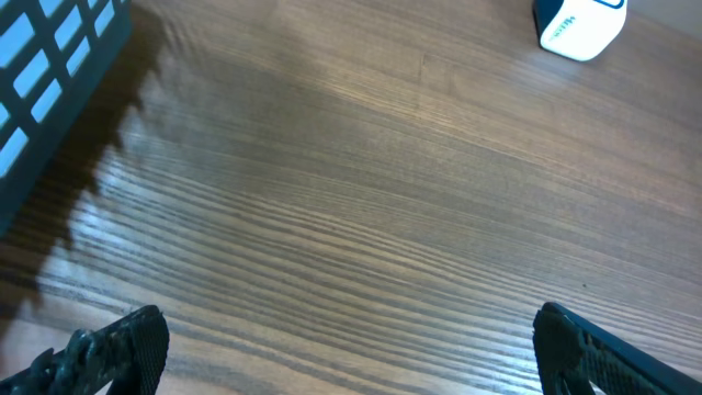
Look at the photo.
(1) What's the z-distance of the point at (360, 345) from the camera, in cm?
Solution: 24.7
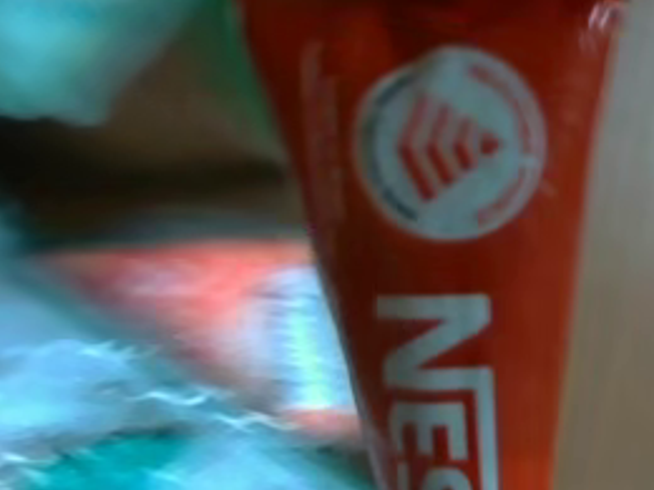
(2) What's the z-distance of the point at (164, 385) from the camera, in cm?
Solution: 19.5
